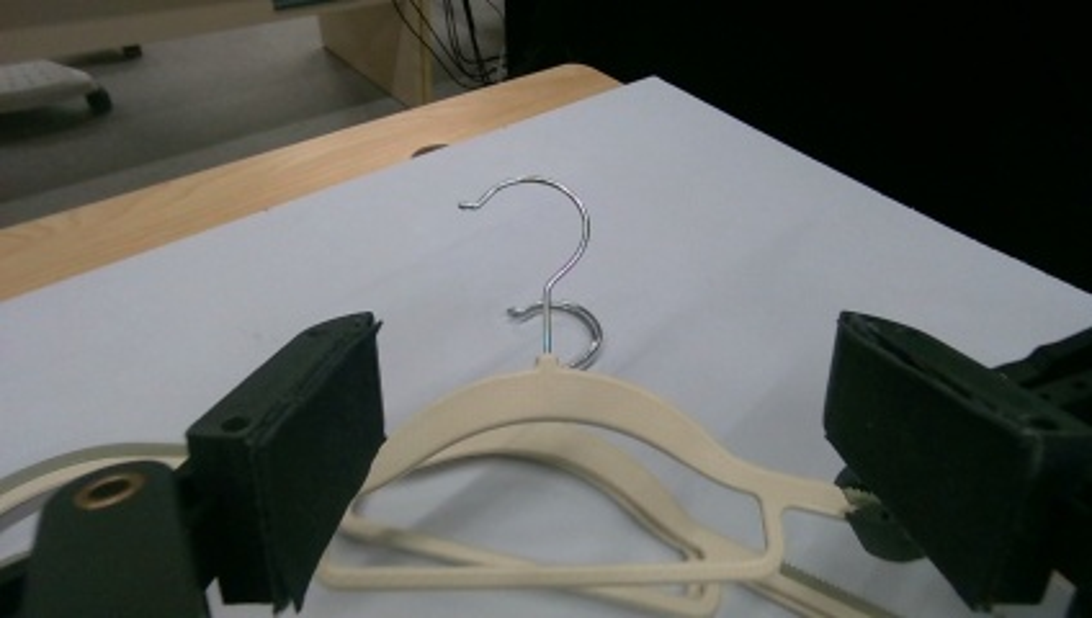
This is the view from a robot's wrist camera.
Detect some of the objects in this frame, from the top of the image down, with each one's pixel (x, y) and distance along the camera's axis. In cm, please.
- beige clothes hanger: [549, 392]; 18.3 cm
- beige clothes hanger: [99, 457]; 22.9 cm

